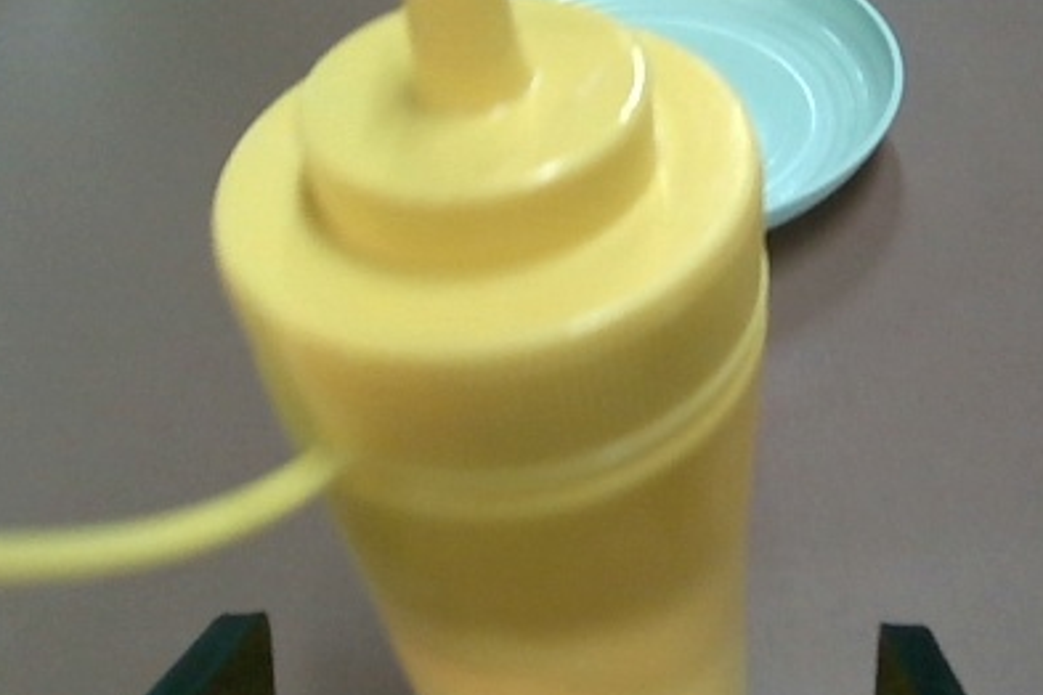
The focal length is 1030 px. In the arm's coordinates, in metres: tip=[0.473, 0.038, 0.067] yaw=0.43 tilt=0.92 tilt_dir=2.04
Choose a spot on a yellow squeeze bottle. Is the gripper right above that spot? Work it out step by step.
Yellow squeeze bottle: pixel (502, 428)
Going straight down, the gripper lands at: (583, 646)
Gap right in the picture ~ 0.001 m
Gap up in the picture ~ -0.016 m, after correcting for the viewing angle (in raw pixels, the point is above the landing spot)
Picture right, in the arm's axes = (cos(yaw), sin(yaw)) = (cos(0.43), sin(0.43)) = (0.909, 0.417)
Picture up, in the arm's axes = (-sin(yaw), cos(yaw)) = (-0.417, 0.909)
Move = gap right * picture right + gap up * picture up = 0.001 * (0.909, 0.417) + (-0.016) * (-0.417, 0.909) = (0.008, -0.014) m
New position = tip + move = (0.473, 0.038) + (0.008, -0.014) = (0.481, 0.024) m
Distance to move = sqrt(0.008**2 + (-0.014)**2) = 0.016 m
Lined up (within 0.02 m)? 0.016 < 0.02, so yes
